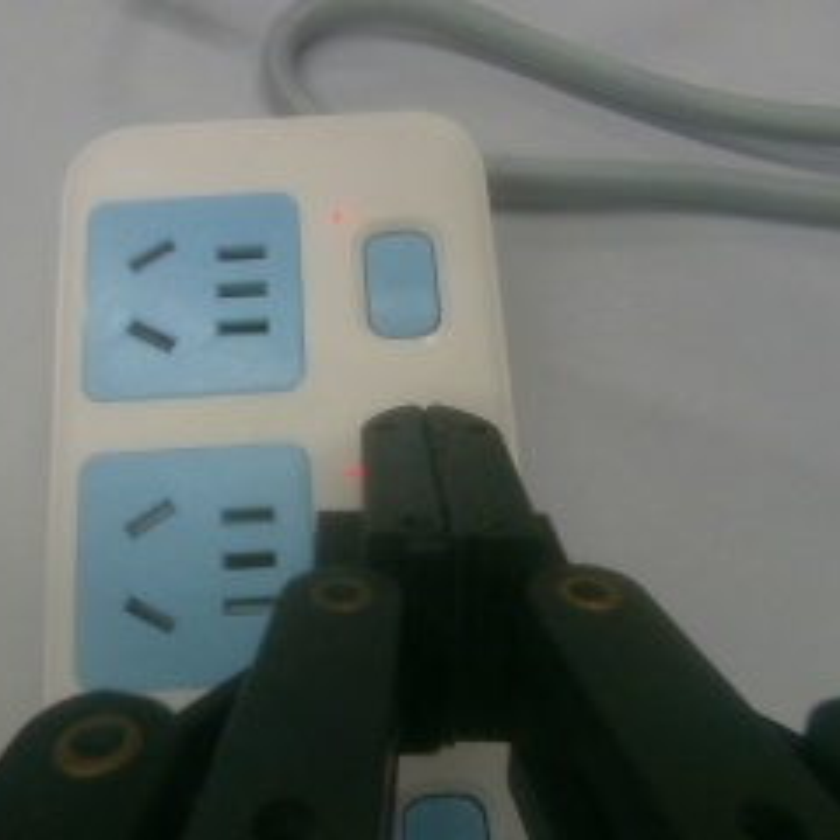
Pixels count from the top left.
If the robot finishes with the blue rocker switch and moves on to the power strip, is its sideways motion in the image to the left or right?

Left

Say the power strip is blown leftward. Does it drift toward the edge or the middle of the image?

The edge

